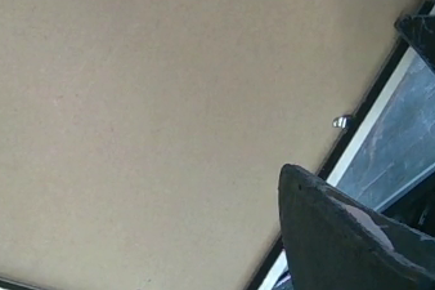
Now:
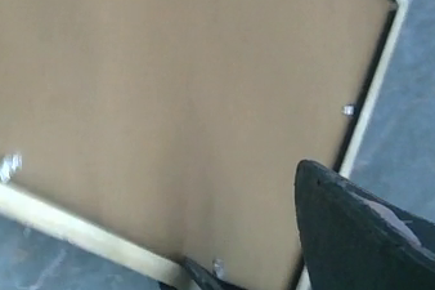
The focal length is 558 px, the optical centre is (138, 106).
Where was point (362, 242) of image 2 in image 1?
on the gripper
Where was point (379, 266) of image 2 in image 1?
on the gripper
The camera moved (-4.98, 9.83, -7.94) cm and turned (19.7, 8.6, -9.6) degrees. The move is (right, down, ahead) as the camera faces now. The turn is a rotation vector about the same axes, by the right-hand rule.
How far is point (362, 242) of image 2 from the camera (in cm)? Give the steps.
Same point in image 1: it moves with the camera, so can't triangulate
Depth by eye ≈ 10.4 cm
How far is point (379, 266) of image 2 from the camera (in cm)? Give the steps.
Same point in image 1: it moves with the camera, so can't triangulate
Depth by eye ≈ 9.6 cm
